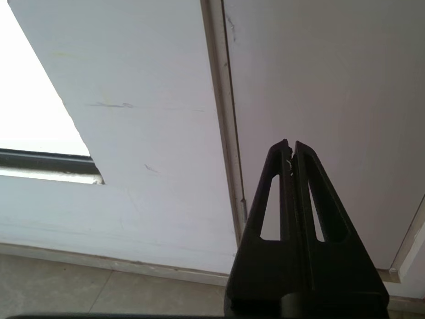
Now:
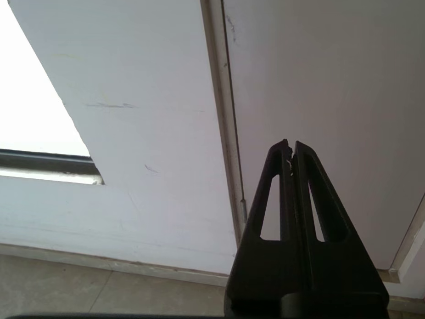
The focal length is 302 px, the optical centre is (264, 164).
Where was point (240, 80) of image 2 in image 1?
[240, 79]
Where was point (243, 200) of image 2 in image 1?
[243, 199]
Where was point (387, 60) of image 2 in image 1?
[387, 60]
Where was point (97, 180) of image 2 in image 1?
[97, 180]
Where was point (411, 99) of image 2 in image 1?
[412, 98]
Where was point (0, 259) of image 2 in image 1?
[1, 258]
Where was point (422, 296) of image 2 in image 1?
[423, 296]
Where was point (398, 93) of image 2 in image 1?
[398, 92]
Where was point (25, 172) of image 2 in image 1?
[26, 172]
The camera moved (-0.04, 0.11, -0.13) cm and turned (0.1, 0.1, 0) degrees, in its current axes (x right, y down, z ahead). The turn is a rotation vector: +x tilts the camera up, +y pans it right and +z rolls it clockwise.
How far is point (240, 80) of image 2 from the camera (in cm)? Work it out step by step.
Match in image 1: (240, 79)
Lens distortion: small
Corrected for the turn = (240, 79) rotated by (-0.1, -0.1, 0) degrees = (239, 80)
Shift in x = 239 - 240 = -1 px, too small to triangulate
Depth: about 66.9 cm
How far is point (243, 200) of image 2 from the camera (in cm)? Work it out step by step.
Match in image 1: (243, 199)
Lens distortion: small
Corrected for the turn = (243, 199) rotated by (-0.1, -0.1, 0) degrees = (242, 200)
Shift in x = 242 - 243 = -1 px, too small to triangulate
Depth: about 92.9 cm
